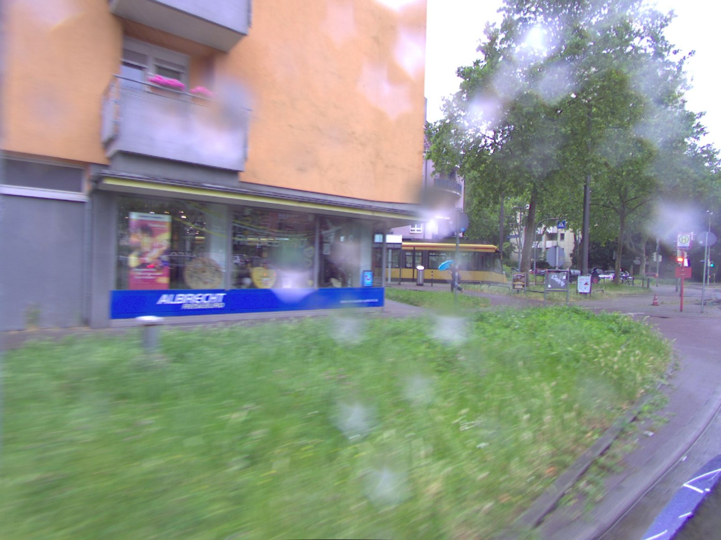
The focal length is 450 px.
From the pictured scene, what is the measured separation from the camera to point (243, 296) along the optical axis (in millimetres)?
10192

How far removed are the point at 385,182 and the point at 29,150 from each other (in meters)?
8.53

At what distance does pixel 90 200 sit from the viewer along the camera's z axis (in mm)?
8215

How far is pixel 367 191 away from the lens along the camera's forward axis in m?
12.8

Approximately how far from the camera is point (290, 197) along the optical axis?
9.84 m

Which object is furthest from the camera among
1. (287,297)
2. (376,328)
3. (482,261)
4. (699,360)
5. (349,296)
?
(482,261)

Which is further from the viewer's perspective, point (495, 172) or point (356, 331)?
point (495, 172)

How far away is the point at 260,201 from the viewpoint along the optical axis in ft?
32.1

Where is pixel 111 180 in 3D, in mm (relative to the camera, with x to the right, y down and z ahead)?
(-4373, -1512, 7618)

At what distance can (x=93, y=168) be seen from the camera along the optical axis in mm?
8312

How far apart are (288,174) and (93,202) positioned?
14.6 feet

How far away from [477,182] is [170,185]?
60.8 feet

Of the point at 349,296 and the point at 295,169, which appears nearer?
the point at 295,169

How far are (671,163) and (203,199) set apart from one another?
121 feet

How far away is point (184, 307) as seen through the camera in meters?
9.33

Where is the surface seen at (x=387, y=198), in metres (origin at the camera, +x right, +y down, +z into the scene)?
(0.78, -2.02, 13.08)

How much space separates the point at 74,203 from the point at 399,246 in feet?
71.6

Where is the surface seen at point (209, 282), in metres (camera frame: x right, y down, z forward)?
(-3.35, 0.27, 9.80)

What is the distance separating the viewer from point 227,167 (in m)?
9.00

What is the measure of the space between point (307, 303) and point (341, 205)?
8.33 ft

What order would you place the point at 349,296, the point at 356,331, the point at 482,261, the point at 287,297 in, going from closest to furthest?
the point at 356,331 → the point at 287,297 → the point at 349,296 → the point at 482,261

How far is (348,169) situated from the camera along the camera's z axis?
12301mm

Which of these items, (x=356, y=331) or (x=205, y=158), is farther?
(x=205, y=158)
